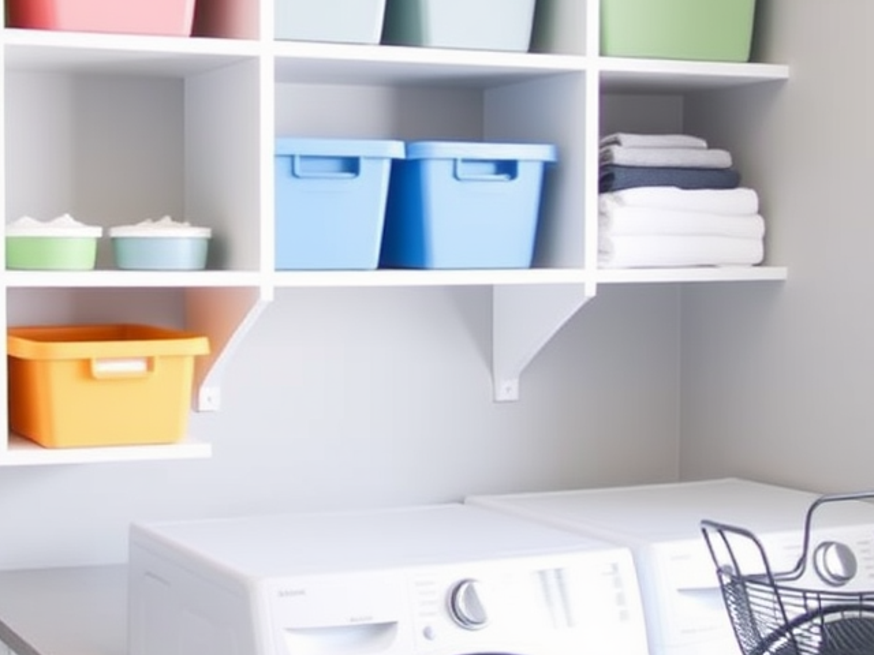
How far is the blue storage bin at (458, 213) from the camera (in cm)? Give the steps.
Endpoints: (387, 205), (541, 205)
Physical size ≈ 25.3 cm
Size in the image = 541 - 387 = 154 px
Focal length ≈ 1760 px
Depth = focal length × physical size / size in the image = 1760 × 25.3 / 154 = 289.1 cm
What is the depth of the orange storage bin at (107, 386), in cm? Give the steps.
Endpoints: (7, 360), (209, 354)
Physical size ≈ 30.9 cm
Size in the image = √((209 - 7)² + (360 - 354)²) = 202 px
Depth = focal length × physical size / size in the image = 1760 × 30.9 / 202 = 269.2 cm
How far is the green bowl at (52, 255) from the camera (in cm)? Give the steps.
Endpoints: (5, 253), (97, 254)
Physical size ≈ 13.9 cm
Size in the image = √((97 - 5)² + (254 - 253)²) = 92 px
Depth = focal length × physical size / size in the image = 1760 × 13.9 / 92 = 265.9 cm
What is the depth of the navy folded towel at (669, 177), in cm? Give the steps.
Endpoints: (598, 179), (739, 174)
Physical size ≈ 24.5 cm
Size in the image = √((739 - 598)² + (179 - 174)²) = 141 px
Depth = focal length × physical size / size in the image = 1760 × 24.5 / 141 = 305.8 cm
